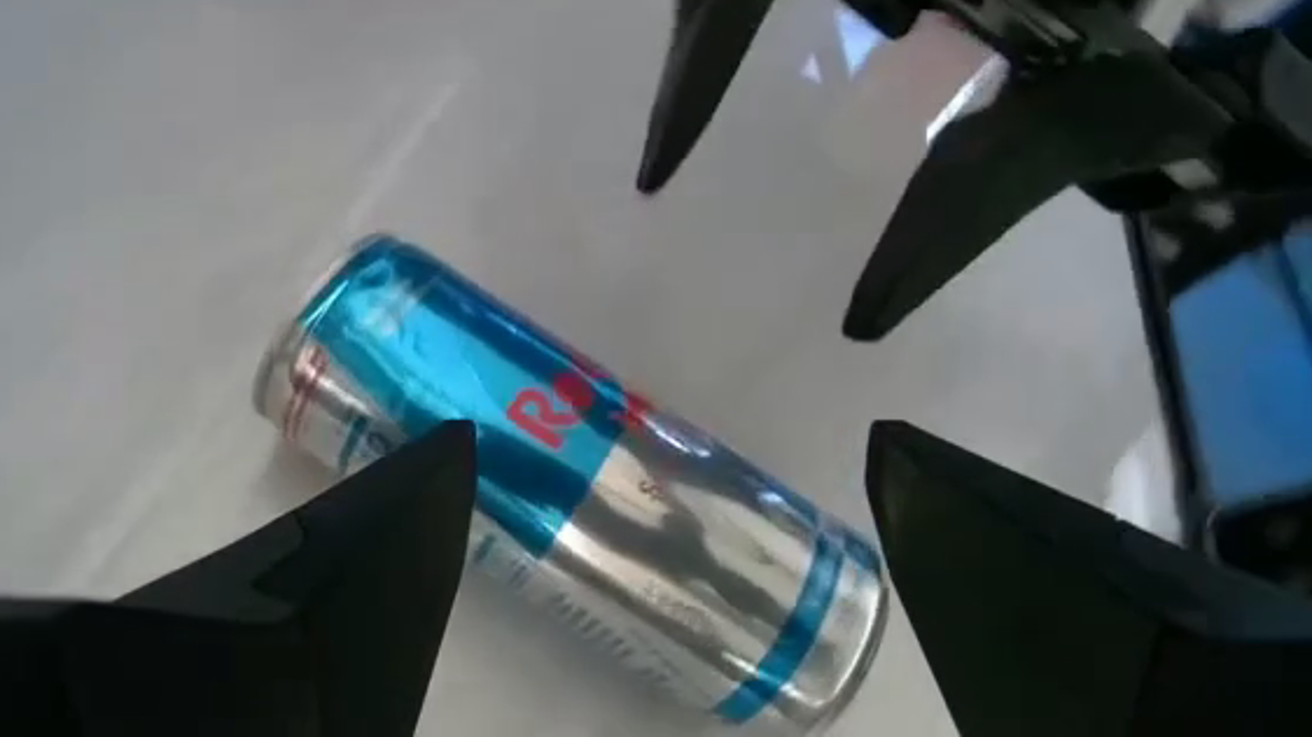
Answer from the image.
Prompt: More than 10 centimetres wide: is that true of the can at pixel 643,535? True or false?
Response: false

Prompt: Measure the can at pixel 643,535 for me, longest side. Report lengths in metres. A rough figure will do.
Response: approx. 0.14 metres

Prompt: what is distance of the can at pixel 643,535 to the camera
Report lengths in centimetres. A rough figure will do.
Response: approx. 15 centimetres

